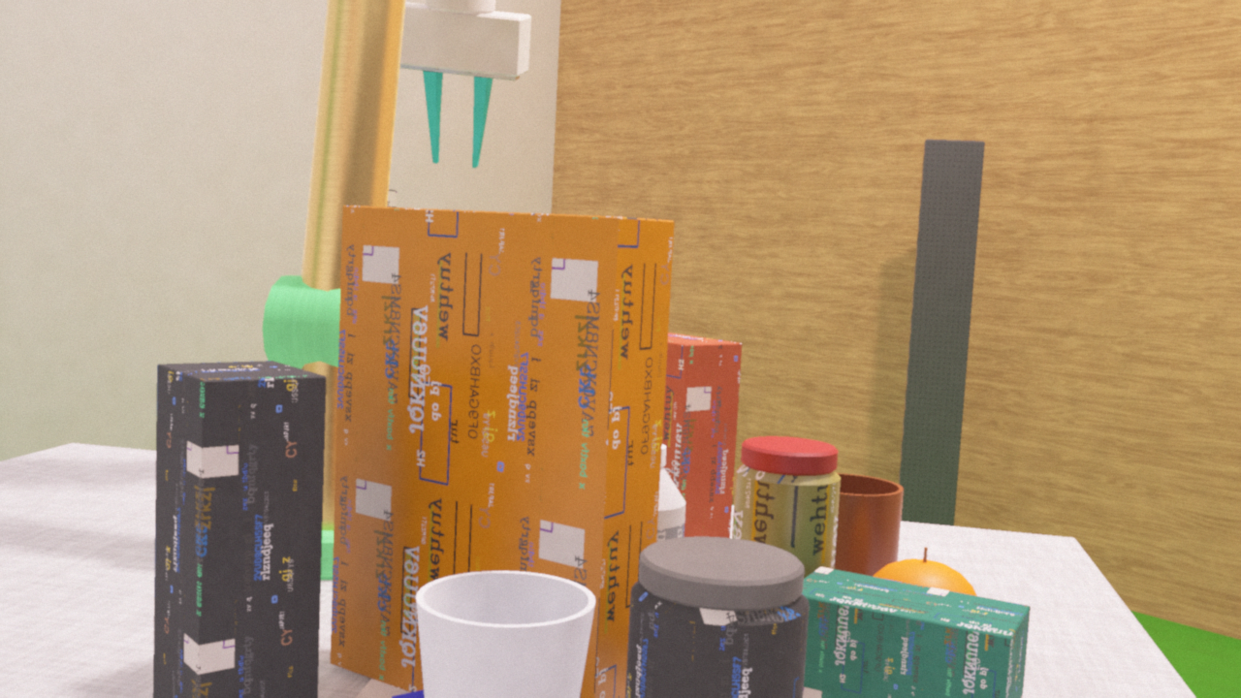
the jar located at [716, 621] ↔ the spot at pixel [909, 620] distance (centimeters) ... 17
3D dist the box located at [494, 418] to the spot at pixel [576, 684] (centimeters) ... 17
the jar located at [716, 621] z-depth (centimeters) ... 54
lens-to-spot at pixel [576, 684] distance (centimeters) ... 53
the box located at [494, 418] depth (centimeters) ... 65
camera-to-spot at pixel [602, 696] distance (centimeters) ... 63
